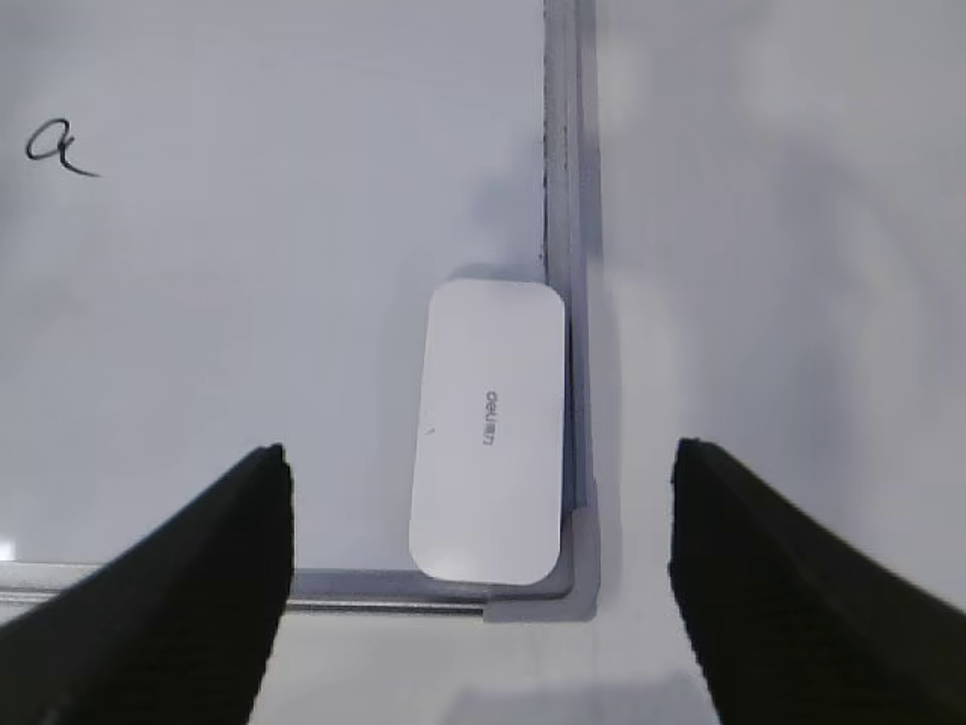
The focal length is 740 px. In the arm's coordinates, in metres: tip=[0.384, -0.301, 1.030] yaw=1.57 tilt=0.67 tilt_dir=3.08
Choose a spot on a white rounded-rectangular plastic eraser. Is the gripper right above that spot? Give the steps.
White rounded-rectangular plastic eraser: pixel (486, 431)
Where the gripper would land: (448, 509)
Gap right in the image ≈ 0.016 m
Gap up in the image ≈ 0.031 m
Image right, in the arm's axes = (cos(yaw), sin(yaw)) = (cos(1.57), sin(1.57)) = (0.001, 1.000)
Image up, in the arm's axes = (-sin(yaw), cos(yaw)) = (-1.000, 0.001)
Move = gap right · image right + gap up · image up = 0.016 · (0.001, 1.000) + 0.031 · (-1.000, 0.001) = (-0.031, 0.016) m
New position = tip + move = (0.384, -0.301) + (-0.031, 0.016) = (0.353, -0.285) m
Distance to move = √((-0.031)² + 0.016²) = 0.035 m
Lined up (within 0.02 m)? 0.035 ≥ 0.02, so no
